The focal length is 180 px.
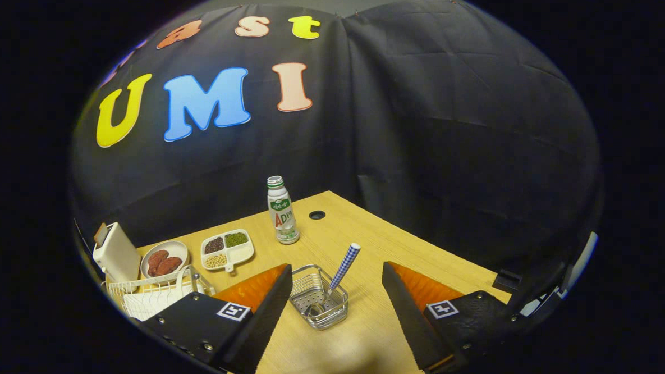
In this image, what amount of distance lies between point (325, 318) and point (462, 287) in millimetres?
288

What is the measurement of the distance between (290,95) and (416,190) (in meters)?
0.787

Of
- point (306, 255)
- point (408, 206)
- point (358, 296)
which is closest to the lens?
point (358, 296)

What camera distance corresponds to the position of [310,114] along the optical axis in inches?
32.50

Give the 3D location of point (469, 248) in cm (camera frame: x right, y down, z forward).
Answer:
(66.9, 33.6, 66.3)

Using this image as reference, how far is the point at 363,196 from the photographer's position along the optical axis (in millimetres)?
1019

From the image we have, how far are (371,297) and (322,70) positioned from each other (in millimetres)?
1092

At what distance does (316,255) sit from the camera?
16.64 inches

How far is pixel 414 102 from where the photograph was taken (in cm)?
68.7

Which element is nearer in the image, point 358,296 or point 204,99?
point 358,296

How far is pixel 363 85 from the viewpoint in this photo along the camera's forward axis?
0.830 metres

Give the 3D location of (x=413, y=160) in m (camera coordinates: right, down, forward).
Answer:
(0.374, -0.143, 0.791)

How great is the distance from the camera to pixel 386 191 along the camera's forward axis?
0.934m

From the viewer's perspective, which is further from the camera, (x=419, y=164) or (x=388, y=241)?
(x=419, y=164)

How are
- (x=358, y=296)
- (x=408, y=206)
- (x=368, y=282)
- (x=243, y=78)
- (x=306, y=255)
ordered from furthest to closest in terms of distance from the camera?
(x=408, y=206)
(x=243, y=78)
(x=306, y=255)
(x=368, y=282)
(x=358, y=296)

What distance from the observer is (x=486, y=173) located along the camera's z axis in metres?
0.552

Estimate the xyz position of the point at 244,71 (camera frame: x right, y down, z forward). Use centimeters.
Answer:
(-38.7, -58.3, 57.3)

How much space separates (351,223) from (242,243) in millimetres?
334

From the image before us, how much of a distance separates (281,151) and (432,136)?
668 mm

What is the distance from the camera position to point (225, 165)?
648 millimetres

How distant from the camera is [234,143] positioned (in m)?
0.653

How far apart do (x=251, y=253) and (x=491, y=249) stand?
0.987 metres

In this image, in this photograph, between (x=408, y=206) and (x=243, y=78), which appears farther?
(x=408, y=206)
